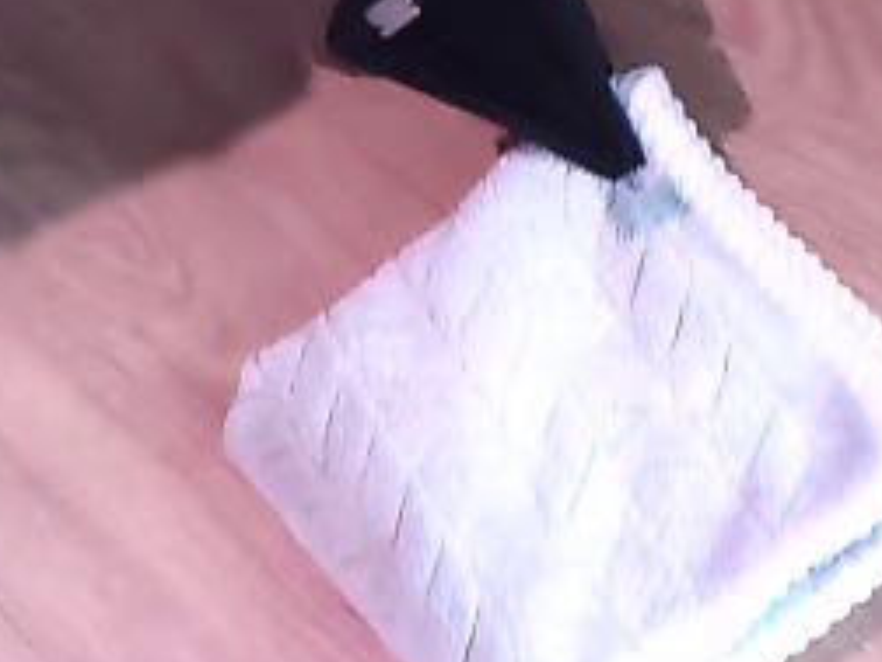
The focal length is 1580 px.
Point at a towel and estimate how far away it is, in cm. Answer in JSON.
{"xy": [603, 453], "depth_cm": 37.7}
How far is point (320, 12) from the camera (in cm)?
45.3
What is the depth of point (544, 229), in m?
0.396
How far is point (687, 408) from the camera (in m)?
0.377
